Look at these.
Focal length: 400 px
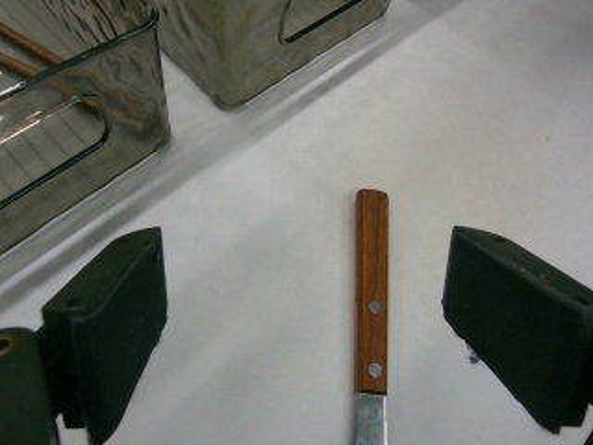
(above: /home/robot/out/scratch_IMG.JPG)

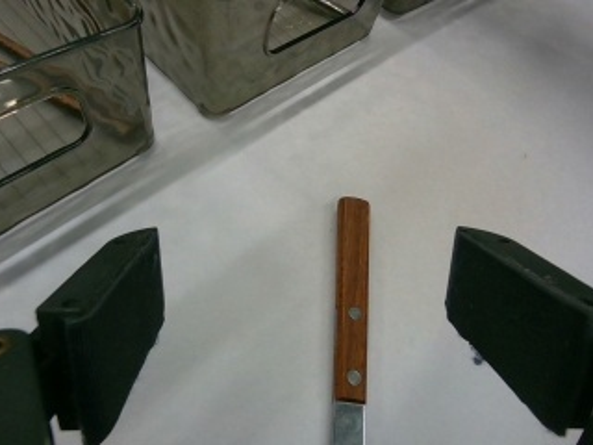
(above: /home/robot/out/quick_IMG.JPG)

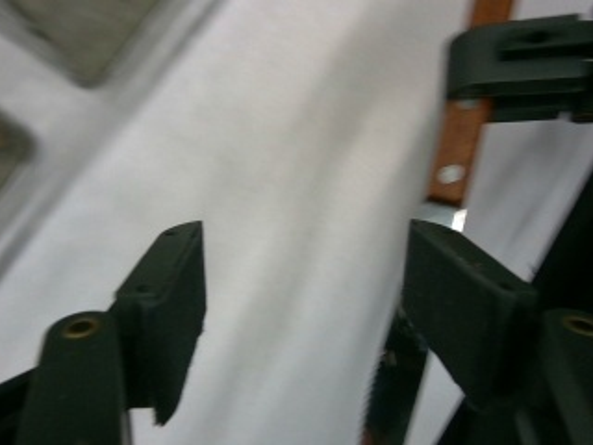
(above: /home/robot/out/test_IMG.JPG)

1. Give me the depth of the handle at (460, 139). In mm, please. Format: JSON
{"estimate_mm": 142}
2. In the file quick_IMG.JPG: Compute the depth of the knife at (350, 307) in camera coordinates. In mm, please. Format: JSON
{"estimate_mm": 181}
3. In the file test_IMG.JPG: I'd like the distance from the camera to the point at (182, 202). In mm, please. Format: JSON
{"estimate_mm": 192}
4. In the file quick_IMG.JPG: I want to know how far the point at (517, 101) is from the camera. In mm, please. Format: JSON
{"estimate_mm": 295}
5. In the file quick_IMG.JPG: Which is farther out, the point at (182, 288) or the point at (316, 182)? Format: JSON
{"estimate": "point at (316, 182)"}
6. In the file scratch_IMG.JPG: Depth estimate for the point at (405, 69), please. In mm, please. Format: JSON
{"estimate_mm": 267}
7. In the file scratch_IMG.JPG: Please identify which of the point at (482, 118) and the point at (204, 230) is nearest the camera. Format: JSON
{"estimate": "point at (204, 230)"}
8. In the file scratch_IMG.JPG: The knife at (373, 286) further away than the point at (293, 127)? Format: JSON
{"estimate": false}
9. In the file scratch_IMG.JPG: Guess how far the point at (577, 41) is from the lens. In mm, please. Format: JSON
{"estimate_mm": 310}
